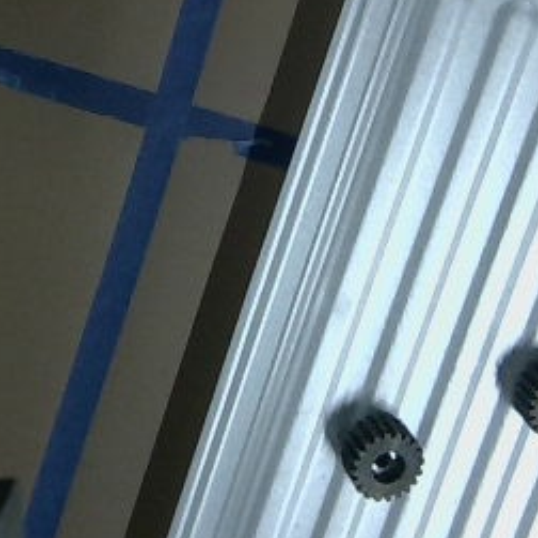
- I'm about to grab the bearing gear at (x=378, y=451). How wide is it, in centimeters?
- 2.1 centimeters
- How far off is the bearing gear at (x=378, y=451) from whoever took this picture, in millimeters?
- 274 millimeters
